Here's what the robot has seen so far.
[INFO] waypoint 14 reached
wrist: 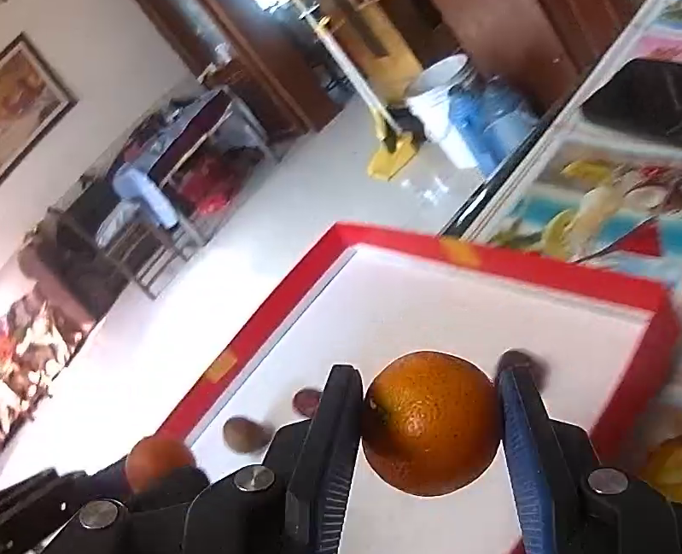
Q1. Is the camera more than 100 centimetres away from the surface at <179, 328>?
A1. Yes.

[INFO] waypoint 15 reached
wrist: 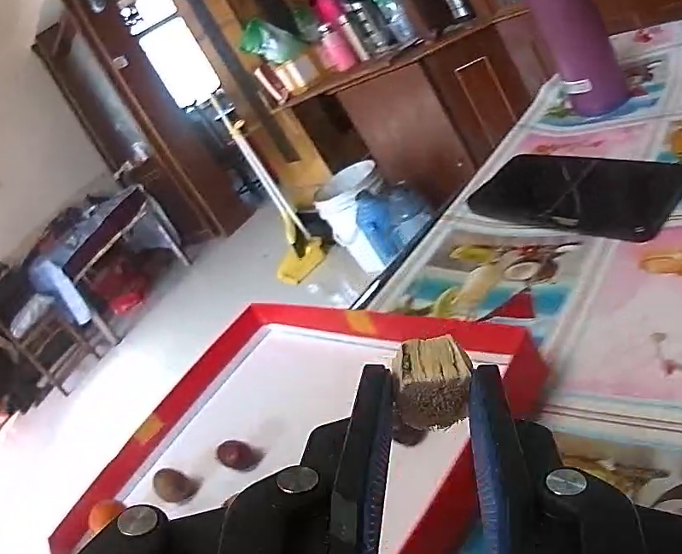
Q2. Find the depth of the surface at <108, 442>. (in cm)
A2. About 232 centimetres.

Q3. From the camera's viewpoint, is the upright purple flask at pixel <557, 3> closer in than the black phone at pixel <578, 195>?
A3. No.

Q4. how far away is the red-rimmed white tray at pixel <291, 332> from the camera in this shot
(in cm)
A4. About 40 centimetres.

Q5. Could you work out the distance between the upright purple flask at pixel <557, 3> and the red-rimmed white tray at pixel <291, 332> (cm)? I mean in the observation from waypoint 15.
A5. About 37 centimetres.

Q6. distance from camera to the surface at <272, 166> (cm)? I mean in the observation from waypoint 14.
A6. About 390 centimetres.

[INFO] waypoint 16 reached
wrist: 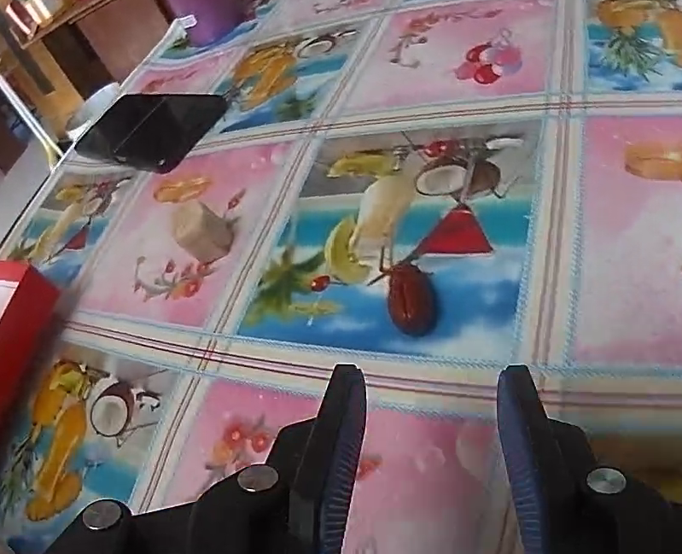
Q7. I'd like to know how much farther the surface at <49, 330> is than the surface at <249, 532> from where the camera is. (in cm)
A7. About 24 centimetres.

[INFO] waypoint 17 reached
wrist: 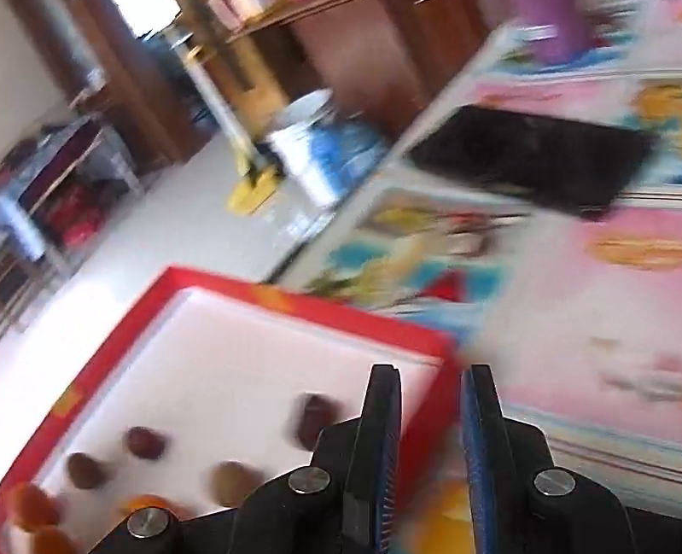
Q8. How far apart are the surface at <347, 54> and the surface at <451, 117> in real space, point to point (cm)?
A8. About 133 centimetres.

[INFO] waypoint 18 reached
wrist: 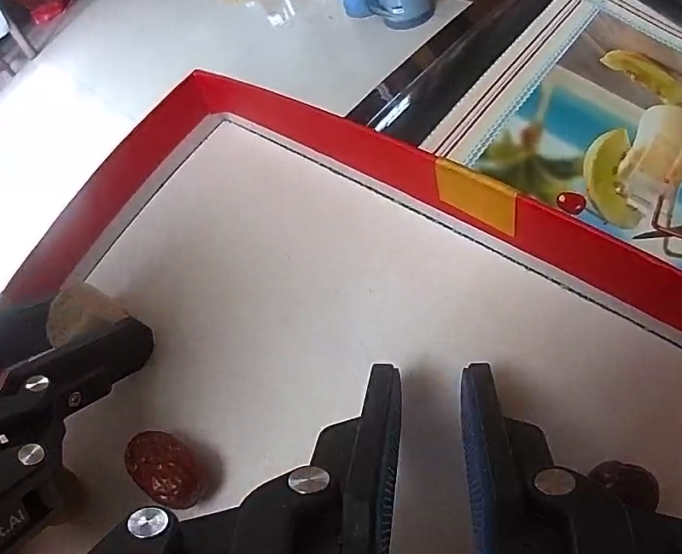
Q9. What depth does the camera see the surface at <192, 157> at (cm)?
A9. About 21 centimetres.

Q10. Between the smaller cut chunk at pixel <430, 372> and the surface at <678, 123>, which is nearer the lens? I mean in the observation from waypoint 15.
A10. The smaller cut chunk at pixel <430, 372>.

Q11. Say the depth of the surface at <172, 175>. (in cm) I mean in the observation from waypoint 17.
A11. About 361 centimetres.

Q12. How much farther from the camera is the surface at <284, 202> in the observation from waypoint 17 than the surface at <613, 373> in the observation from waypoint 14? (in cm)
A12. 214 centimetres.

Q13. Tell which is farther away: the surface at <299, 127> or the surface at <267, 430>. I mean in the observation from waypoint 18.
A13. The surface at <299, 127>.

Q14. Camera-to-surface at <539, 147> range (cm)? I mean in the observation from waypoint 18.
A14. About 17 centimetres.

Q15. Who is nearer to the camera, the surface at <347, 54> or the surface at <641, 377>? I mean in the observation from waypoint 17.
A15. The surface at <641, 377>.

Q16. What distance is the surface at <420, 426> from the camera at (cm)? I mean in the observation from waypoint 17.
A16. About 19 centimetres.

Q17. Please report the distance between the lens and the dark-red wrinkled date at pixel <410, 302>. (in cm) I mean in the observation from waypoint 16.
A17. About 19 centimetres.

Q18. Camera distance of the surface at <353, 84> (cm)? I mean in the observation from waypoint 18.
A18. About 139 centimetres.

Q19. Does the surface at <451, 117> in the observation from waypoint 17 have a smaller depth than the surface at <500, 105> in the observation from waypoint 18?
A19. No.

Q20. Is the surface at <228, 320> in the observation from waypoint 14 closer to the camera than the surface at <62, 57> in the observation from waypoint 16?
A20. No.

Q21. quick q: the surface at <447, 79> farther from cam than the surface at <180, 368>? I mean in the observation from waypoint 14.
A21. No.

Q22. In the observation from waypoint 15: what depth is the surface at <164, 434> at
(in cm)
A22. About 38 centimetres.

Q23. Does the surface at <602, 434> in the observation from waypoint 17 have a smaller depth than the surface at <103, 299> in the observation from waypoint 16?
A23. Yes.

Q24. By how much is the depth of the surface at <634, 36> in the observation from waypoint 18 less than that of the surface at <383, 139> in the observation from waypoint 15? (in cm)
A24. 160 centimetres.

